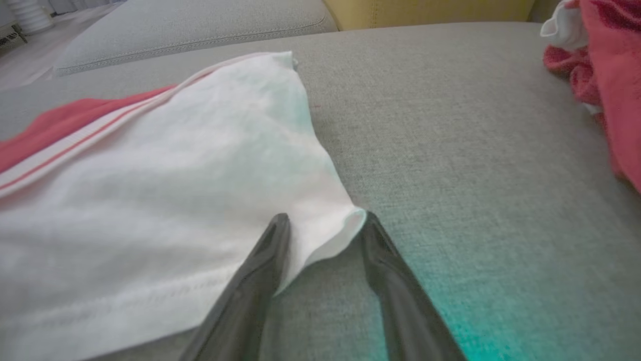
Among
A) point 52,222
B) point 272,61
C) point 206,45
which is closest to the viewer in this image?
point 52,222

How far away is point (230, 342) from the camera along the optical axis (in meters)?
0.06

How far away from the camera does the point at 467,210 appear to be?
0.10m

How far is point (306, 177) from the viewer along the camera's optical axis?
0.342 ft

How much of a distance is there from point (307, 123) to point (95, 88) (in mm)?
213

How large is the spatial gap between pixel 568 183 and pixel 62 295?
20.2 cm

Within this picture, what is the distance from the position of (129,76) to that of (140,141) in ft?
0.57

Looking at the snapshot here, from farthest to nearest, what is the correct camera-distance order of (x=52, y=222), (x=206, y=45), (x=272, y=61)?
(x=206, y=45)
(x=272, y=61)
(x=52, y=222)

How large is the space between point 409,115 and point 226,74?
3.88 inches

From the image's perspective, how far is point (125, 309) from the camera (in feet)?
0.26

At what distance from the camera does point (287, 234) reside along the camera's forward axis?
9.3 cm

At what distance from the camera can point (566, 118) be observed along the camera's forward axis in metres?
0.14

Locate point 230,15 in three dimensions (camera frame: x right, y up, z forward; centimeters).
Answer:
(-16.0, 32.8, 42.8)

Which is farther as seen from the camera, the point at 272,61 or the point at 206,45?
the point at 206,45

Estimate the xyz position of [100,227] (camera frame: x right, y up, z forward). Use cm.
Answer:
(-7.3, -0.9, 7.9)

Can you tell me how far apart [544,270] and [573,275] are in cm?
1.1

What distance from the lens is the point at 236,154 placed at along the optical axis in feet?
0.33

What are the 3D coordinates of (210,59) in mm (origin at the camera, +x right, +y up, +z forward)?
(-99, 127, 219)

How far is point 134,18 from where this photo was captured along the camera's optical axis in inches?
17.65

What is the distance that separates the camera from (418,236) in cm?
9.5

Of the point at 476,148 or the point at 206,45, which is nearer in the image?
the point at 476,148

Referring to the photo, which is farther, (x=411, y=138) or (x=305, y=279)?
(x=411, y=138)

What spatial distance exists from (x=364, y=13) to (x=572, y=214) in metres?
0.44
